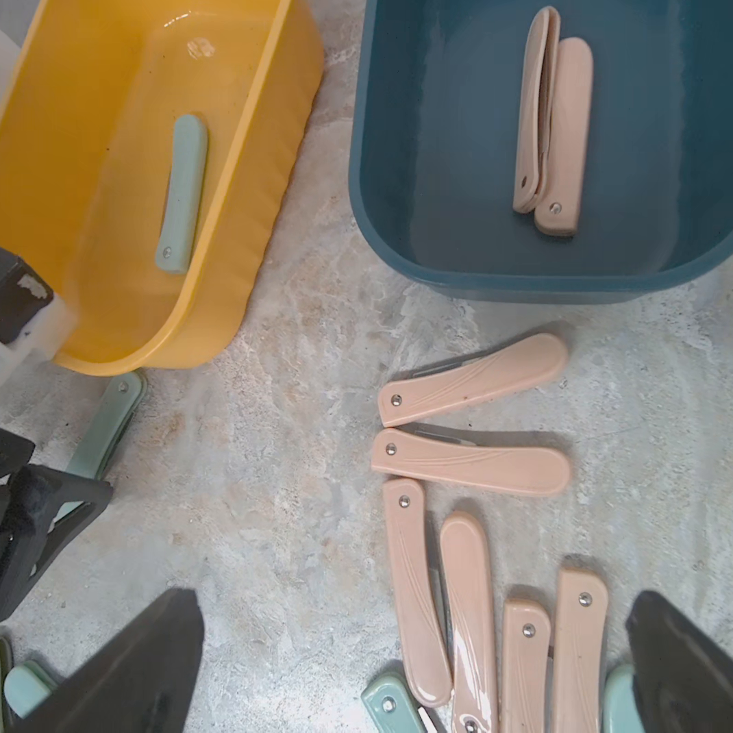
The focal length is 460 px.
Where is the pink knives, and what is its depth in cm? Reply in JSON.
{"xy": [471, 466], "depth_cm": 23.2}
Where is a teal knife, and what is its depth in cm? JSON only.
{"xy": [110, 418], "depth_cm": 29.3}
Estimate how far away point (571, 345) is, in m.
0.238
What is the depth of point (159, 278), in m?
0.300
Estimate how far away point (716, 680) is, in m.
0.068
